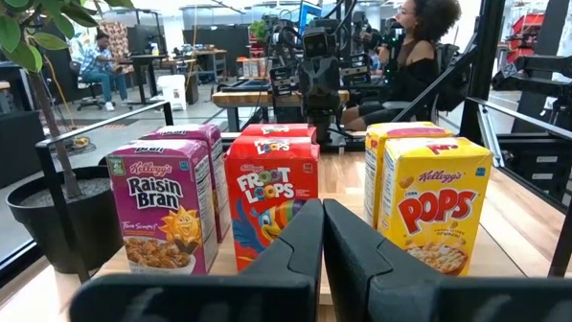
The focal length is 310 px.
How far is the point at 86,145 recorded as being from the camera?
386.4cm

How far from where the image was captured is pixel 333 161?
2.326 feet

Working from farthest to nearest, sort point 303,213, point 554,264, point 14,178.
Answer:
1. point 14,178
2. point 554,264
3. point 303,213

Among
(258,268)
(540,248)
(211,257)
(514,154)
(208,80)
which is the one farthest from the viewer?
(208,80)

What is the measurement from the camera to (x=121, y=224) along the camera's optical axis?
0.29 m

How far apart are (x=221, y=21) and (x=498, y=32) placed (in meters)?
4.81

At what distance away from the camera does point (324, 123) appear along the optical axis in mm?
747

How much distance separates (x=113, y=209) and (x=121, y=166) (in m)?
0.14

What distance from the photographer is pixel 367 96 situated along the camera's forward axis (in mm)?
2180

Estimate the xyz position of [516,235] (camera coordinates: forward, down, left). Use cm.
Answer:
(40.7, 10.1, -31.3)

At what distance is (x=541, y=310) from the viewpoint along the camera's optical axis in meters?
0.04

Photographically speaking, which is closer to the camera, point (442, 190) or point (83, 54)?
point (442, 190)

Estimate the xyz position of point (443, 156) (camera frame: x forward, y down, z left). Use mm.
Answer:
(236, -3, -122)

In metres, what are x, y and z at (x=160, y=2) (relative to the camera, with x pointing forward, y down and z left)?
(4.718, -2.403, 1.897)

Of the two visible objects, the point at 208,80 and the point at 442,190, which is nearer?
the point at 442,190

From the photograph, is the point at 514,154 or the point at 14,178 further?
the point at 14,178

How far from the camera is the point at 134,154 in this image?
264 millimetres

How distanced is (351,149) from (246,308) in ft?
2.49

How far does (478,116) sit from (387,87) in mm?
1419

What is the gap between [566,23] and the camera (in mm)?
2428

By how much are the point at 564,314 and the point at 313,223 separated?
0.176 feet

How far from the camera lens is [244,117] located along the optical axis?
2159mm

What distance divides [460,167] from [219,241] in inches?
9.77
